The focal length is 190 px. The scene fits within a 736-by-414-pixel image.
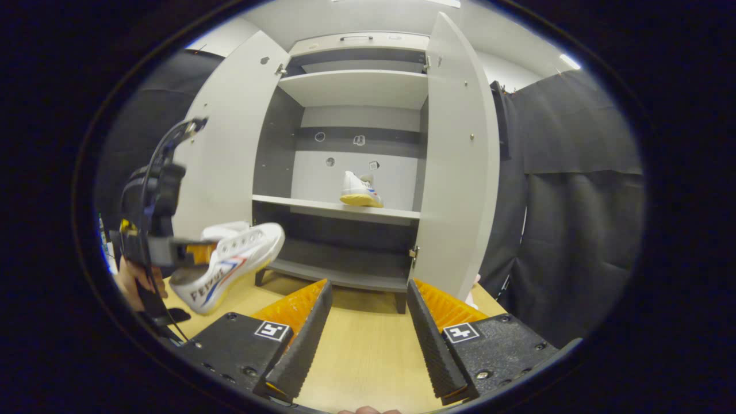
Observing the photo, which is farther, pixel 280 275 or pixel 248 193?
pixel 280 275

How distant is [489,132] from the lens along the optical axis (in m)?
0.142

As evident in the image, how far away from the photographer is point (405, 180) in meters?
0.681

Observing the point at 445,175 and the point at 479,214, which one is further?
the point at 445,175

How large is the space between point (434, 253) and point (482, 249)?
0.399 feet

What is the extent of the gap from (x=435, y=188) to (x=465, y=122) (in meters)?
0.154

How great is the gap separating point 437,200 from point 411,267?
21.2 cm

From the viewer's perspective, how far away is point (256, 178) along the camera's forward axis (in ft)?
1.512

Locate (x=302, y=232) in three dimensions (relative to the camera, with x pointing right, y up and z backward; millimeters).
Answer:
(-265, -95, -693)

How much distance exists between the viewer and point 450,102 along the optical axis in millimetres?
235

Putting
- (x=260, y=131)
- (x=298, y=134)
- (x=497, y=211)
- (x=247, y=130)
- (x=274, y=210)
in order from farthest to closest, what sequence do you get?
1. (x=497, y=211)
2. (x=298, y=134)
3. (x=274, y=210)
4. (x=260, y=131)
5. (x=247, y=130)

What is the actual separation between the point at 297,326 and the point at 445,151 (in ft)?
1.043

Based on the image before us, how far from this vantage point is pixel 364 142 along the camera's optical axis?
26.42 inches

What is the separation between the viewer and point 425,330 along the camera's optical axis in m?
0.081

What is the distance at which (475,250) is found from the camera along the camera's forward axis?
0.516ft

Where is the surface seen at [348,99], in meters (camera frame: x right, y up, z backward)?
(-0.078, 0.489, -0.580)

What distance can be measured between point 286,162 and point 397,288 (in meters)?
0.611

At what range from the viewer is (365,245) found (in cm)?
67.4

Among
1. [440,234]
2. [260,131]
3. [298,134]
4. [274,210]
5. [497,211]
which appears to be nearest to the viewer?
[440,234]

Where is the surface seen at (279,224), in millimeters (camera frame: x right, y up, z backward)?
(-327, -53, -612)

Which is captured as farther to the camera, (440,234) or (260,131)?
(260,131)

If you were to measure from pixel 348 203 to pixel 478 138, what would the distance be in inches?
11.75

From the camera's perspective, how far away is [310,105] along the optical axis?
630 mm
